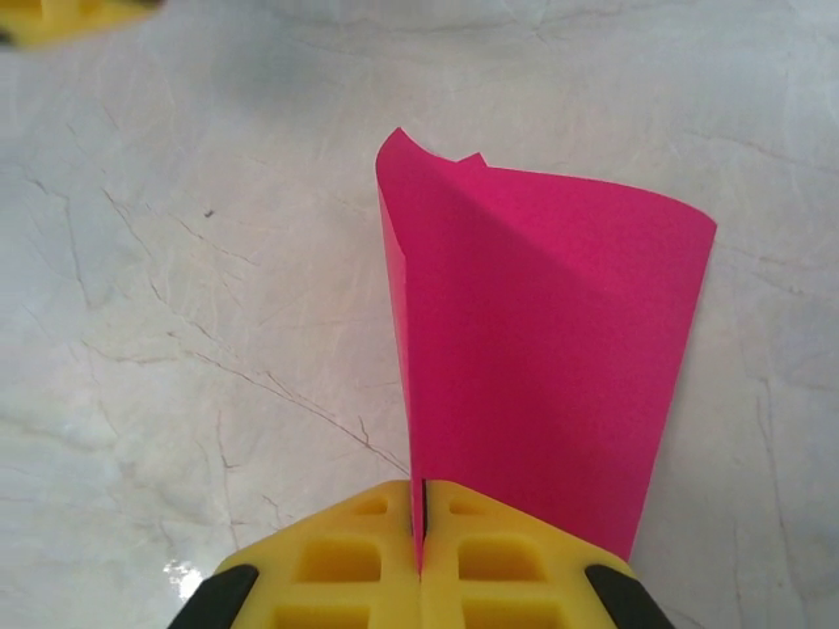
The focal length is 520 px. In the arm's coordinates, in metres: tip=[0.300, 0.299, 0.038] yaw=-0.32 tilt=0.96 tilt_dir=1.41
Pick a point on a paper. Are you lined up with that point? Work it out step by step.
Paper: at (536, 353)
Going straight down, the gripper lands at: (449, 525)
Error right in the picture ≈ 0.023 m
Error up in the picture ≈ 0.038 m
Picture right, in the arm's axes = (cos(yaw), sin(yaw)) = (cos(-0.32), sin(-0.32)) = (0.949, -0.315)
Picture up, in the arm's axes = (-sin(yaw), cos(yaw)) = (0.315, 0.949)
Move = error right × picture right + error up × picture up = 0.023 × (0.949, -0.315) + 0.038 × (0.315, 0.949) = (0.034, 0.029) m
New position = tip + move = (0.300, 0.299) + (0.034, 0.029) = (0.334, 0.328) m
Distance to move = √(0.034² + 0.029²) = 0.045 m
Lined up (within 0.02 m)? 0.045 ≥ 0.02, so no
